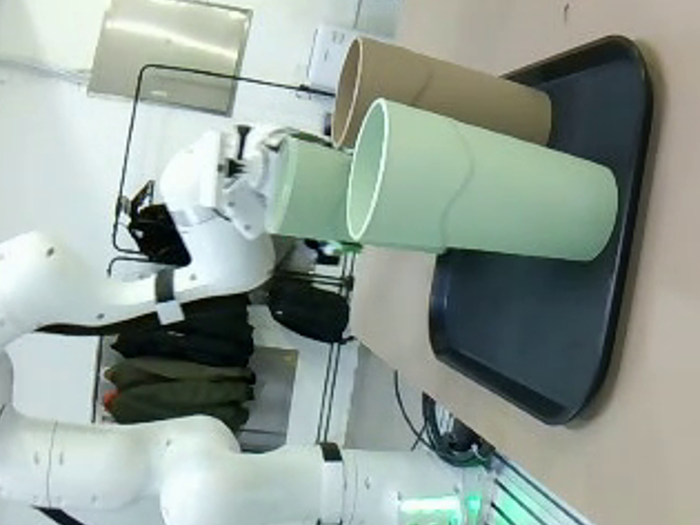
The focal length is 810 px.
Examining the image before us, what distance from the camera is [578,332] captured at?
1.704 ft

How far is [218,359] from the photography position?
4.265 metres

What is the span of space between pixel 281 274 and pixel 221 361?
571 millimetres

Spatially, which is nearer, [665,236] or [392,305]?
[665,236]

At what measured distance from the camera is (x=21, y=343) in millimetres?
4261

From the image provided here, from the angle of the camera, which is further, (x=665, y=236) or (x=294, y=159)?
(x=294, y=159)

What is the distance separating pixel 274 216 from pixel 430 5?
17.67 inches

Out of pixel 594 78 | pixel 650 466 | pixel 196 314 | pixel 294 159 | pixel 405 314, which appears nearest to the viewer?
pixel 650 466

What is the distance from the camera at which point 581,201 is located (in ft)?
1.597

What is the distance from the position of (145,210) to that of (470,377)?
3.718 metres

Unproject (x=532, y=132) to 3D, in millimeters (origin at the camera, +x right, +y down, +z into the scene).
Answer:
(137, -101, 601)

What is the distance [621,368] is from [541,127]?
21.7 cm

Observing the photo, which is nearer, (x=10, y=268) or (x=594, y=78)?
(x=594, y=78)

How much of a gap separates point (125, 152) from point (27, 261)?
3.608m

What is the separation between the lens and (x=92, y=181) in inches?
170.92

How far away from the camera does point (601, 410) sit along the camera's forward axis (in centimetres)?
48.1

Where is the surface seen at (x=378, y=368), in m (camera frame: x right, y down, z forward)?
(0.148, 0.548, 4.175)

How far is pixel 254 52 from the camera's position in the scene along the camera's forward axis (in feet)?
14.816

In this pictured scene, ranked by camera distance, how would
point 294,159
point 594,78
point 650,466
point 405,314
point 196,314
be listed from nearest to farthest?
point 650,466
point 594,78
point 294,159
point 405,314
point 196,314

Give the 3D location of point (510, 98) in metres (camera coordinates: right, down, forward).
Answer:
(0.119, -0.126, 0.598)

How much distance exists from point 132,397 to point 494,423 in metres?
3.816

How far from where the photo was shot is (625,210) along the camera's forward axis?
47.2 cm

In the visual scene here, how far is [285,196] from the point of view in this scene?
691 mm
